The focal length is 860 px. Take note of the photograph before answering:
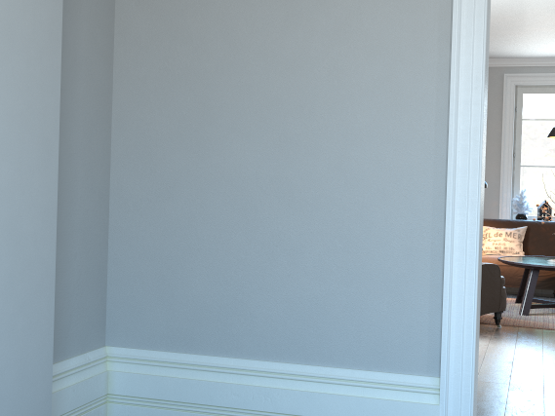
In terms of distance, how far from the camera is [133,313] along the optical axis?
155 inches

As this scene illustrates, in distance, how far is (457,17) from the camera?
3475 millimetres

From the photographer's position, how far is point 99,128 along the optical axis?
3.85m

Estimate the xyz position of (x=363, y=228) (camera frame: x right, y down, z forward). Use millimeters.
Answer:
(359, 86, 3633)

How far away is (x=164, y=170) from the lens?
389 centimetres

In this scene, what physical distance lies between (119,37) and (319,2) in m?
0.95

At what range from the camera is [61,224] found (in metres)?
3.58

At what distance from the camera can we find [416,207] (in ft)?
11.7

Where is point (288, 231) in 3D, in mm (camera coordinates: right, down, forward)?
(46, 101, 3728)

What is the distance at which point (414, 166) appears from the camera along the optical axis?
3569 millimetres

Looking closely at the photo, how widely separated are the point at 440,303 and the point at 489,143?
7.30 m

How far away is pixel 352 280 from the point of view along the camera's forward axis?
3650 millimetres

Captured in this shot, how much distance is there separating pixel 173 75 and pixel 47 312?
1.35m

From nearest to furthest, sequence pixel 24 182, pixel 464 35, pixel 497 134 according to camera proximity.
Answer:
pixel 24 182, pixel 464 35, pixel 497 134

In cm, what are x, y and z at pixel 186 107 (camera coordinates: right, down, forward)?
(-41, -45, 386)

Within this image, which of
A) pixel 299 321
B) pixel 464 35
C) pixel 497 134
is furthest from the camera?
pixel 497 134

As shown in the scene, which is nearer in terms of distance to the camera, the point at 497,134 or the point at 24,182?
the point at 24,182

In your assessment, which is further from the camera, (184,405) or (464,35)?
(184,405)

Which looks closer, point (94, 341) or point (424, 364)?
point (424, 364)

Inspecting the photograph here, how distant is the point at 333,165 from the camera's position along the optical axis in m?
3.67

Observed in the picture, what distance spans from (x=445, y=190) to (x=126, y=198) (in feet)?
4.71

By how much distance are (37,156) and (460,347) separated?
1.82m

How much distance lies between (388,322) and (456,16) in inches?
50.5
